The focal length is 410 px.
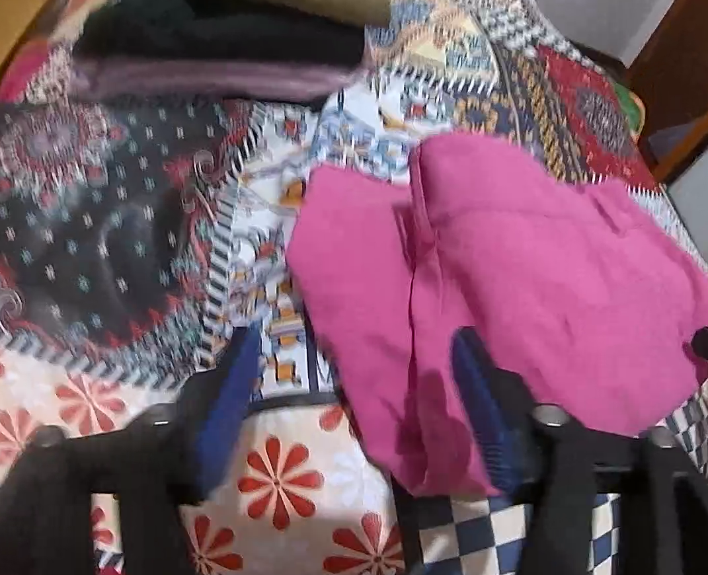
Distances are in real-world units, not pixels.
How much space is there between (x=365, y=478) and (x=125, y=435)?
0.350 feet

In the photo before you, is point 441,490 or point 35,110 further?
point 35,110

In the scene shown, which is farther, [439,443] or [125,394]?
[125,394]

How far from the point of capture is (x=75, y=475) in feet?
0.194

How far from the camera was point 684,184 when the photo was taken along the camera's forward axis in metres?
1.097

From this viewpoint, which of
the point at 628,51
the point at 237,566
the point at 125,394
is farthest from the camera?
the point at 628,51

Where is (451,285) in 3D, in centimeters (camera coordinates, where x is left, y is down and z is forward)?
(-4.0, -0.1, 16.4)

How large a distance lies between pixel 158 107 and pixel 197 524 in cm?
26.3

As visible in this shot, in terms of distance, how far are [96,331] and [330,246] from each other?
14.0cm

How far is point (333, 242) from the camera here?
18.3 centimetres

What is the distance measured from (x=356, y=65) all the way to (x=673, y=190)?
4.848ft

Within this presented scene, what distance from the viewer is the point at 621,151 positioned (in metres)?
0.405

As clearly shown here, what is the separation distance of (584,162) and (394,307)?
0.313 meters

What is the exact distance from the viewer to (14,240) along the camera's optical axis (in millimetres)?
177

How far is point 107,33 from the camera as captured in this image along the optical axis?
0.739 ft

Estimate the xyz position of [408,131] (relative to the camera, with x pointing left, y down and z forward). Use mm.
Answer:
(-45, -125, 308)

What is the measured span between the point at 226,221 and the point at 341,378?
137mm

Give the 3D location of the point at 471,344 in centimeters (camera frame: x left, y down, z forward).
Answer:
(-3.2, 1.6, 10.6)

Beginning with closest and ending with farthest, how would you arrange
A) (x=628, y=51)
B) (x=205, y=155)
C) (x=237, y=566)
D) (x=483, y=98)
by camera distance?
1. (x=237, y=566)
2. (x=205, y=155)
3. (x=483, y=98)
4. (x=628, y=51)

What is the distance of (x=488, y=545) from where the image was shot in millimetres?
135

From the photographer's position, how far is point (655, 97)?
5.186ft

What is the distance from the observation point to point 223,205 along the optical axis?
0.834 feet
